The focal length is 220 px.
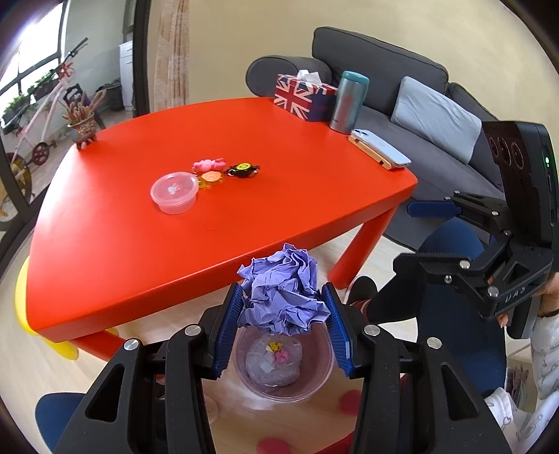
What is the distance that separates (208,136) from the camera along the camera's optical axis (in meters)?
0.364

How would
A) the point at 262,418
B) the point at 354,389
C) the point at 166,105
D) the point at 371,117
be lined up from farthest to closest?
the point at 166,105 > the point at 371,117 > the point at 354,389 > the point at 262,418

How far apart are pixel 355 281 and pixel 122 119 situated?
2371 millimetres

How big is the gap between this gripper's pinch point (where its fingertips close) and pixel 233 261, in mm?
93

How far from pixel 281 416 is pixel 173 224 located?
0.574m

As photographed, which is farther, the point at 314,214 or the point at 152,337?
the point at 152,337

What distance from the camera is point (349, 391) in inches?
20.11

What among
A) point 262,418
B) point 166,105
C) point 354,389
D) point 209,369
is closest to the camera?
point 209,369

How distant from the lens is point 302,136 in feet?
1.365

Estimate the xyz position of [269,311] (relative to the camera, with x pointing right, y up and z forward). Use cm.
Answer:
(-0.6, -3.6, 9.9)

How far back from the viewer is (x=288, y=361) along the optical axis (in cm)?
52.3

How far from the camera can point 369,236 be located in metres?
0.545

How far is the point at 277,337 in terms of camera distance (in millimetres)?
570

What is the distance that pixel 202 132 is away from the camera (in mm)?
373

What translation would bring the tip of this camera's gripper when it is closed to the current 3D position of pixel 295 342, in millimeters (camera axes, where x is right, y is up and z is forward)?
(35, -258, 418)

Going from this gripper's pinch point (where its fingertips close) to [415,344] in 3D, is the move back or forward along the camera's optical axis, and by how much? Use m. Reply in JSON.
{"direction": "back", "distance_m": 0.062}

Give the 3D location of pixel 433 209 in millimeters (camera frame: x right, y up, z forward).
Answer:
(155, 28, 181)

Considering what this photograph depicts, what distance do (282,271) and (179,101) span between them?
5.051 ft

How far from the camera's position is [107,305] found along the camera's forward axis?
0.149 m

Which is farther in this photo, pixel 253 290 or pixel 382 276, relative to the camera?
pixel 382 276

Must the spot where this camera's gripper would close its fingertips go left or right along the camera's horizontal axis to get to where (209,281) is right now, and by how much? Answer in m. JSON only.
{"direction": "left", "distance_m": 0.075}

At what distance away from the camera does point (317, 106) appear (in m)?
0.456

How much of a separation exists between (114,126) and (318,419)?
988mm

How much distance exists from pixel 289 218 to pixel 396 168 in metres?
0.313

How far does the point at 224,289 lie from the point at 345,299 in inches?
16.21

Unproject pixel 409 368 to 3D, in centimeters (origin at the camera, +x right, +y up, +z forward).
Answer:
(4.8, -4.9, 5.9)

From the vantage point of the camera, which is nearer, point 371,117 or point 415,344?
point 415,344
